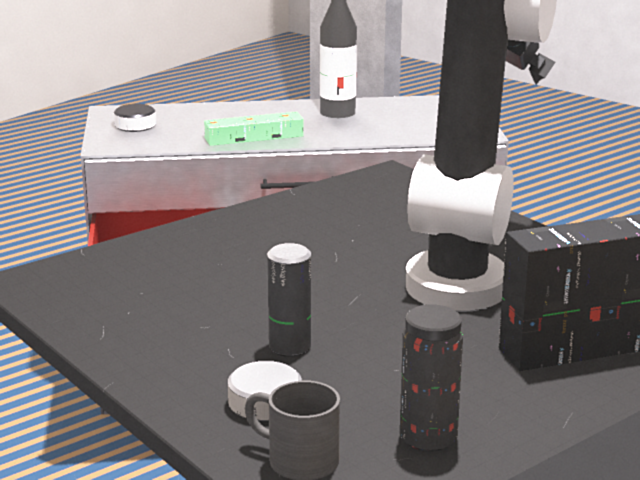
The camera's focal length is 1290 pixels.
How far is point <239, 399> away from the can at <289, 299>? Say it as you would aloud. Sixteen centimetres
what's the real distance point <554, 28> to the jar at <431, 377>
Say it as you would aloud. Three hundred fifty-eight centimetres
how far is it point <286, 282> to the mug at <300, 436>
Say it as you would aloud. Twenty-seven centimetres
